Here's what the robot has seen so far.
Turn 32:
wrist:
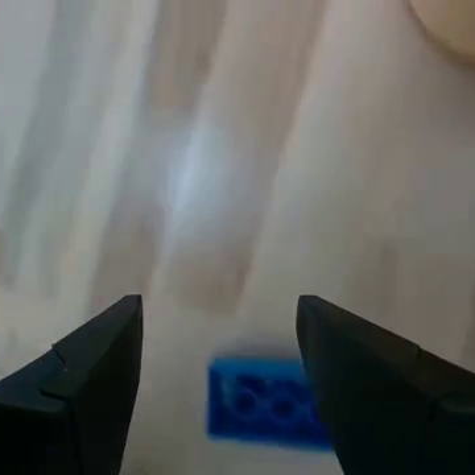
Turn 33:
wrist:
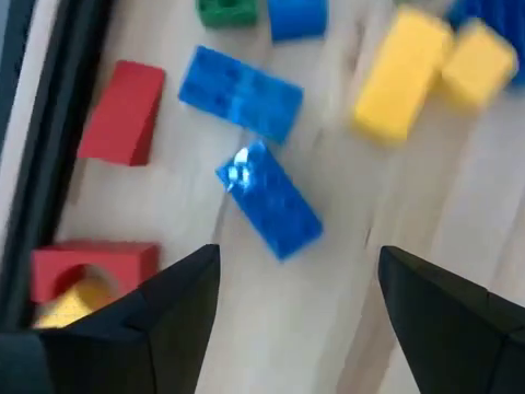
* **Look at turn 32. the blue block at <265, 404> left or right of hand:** Right.
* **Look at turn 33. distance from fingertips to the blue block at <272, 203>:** 0.092 m.
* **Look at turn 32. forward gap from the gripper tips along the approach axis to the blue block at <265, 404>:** 0.054 m.
